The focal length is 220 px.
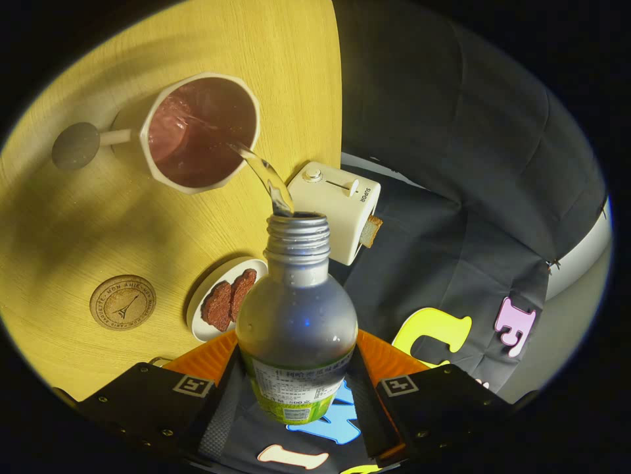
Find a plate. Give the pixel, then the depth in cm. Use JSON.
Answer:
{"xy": [202, 295], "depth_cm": 26.0}

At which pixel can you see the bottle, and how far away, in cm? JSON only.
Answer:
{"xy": [297, 316], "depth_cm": 8.6}

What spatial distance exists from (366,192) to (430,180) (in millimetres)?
696

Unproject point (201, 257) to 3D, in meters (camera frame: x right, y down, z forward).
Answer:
(-0.159, 0.032, 0.270)

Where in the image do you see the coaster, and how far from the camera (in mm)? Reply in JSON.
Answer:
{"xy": [122, 302], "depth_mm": 158}

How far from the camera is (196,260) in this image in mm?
263

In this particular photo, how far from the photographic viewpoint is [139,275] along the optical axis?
0.178 m

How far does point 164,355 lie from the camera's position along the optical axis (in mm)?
249

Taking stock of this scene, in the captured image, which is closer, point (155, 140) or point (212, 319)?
point (155, 140)

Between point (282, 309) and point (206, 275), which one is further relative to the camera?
point (206, 275)

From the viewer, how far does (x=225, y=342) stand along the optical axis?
10.7cm

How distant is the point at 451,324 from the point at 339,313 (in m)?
0.783

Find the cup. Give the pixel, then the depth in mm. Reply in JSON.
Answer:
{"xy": [200, 131], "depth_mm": 142}

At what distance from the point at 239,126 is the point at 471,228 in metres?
1.044

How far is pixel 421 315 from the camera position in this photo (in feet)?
2.060

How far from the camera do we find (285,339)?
8.2 centimetres

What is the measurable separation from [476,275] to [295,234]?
940 millimetres

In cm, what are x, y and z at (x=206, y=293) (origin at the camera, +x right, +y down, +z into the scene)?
(-15.1, 8.9, 26.2)

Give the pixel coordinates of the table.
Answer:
(71, 224)

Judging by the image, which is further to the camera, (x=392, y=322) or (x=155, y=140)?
(x=392, y=322)

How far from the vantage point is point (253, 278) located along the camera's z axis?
38.0cm

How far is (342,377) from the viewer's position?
0.102 metres
